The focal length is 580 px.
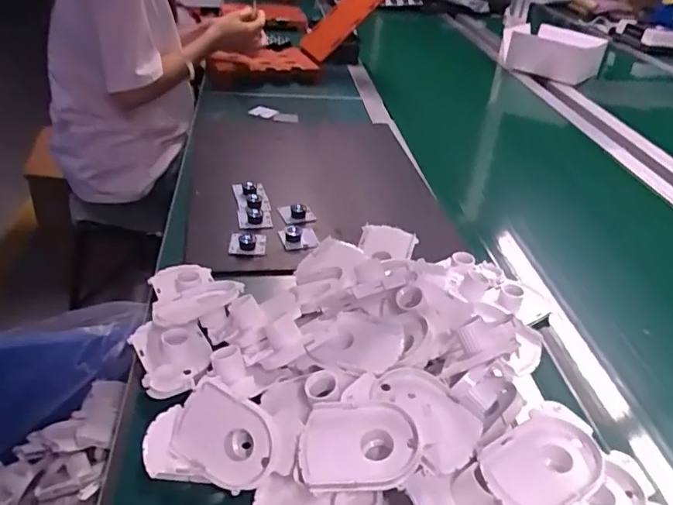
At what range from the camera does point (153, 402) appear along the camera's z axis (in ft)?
1.669

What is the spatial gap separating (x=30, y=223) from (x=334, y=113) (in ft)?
3.776

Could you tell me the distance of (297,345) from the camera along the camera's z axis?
1.628 ft

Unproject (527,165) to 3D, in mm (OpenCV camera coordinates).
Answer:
(589, -268, 1773)

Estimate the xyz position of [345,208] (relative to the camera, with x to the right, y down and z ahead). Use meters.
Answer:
(0.019, -0.091, 1.203)

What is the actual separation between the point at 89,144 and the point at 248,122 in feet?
1.021

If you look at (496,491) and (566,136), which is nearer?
(496,491)

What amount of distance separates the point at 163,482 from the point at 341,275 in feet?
0.802

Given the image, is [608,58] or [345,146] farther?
[608,58]

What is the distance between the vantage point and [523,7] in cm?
141.7

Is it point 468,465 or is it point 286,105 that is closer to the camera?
point 468,465

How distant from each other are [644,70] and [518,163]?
0.436 meters

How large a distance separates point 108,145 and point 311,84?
17.38 inches

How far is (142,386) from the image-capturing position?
20.45 inches

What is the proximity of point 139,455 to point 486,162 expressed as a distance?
5.019 ft

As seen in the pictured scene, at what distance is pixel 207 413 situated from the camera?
453 millimetres

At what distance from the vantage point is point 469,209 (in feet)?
6.692

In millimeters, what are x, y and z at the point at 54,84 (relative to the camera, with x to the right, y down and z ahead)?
(-505, -302, 1034)

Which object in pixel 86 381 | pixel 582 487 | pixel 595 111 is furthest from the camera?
pixel 595 111

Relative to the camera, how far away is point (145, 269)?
5.586 ft

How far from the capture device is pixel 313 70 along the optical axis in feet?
4.056

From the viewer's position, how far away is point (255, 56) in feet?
4.033

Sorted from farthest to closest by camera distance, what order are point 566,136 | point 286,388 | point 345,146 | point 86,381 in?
point 566,136
point 345,146
point 86,381
point 286,388
